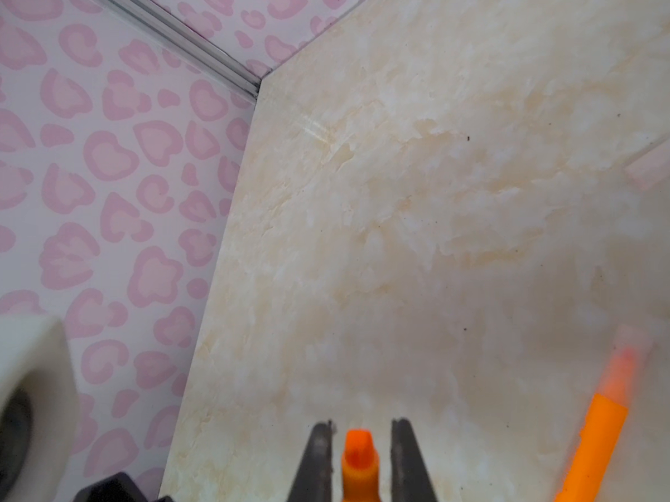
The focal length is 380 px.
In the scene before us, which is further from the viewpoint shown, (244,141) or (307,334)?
(244,141)

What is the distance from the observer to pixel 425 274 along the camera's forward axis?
29.4cm

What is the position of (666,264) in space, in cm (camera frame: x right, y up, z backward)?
(17.1, -0.6, -18.3)

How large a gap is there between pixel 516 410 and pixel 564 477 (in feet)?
0.119

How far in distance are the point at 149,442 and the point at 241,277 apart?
0.971 feet

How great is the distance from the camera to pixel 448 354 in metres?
0.261

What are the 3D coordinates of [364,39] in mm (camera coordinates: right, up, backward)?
(38, 250, -458)

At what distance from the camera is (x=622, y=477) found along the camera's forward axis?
0.583 feet

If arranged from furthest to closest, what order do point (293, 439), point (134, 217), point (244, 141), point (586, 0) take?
point (244, 141) > point (134, 217) > point (293, 439) > point (586, 0)

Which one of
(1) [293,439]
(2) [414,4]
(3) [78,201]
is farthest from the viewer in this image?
(3) [78,201]

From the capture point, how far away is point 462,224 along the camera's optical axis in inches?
11.00

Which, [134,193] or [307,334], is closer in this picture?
[307,334]

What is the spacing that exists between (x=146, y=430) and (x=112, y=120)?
45.0 centimetres

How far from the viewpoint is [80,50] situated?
22.51 inches

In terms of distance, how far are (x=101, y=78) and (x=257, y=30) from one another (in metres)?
0.252

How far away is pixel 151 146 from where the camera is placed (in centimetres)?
63.0

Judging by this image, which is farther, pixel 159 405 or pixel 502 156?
pixel 159 405

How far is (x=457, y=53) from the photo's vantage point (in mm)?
332

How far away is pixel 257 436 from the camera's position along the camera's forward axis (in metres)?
0.397

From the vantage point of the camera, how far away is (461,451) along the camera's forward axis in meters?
0.238

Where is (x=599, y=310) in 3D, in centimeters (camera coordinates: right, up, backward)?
(14.6, -3.1, -20.0)

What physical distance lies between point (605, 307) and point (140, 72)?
2.301 feet
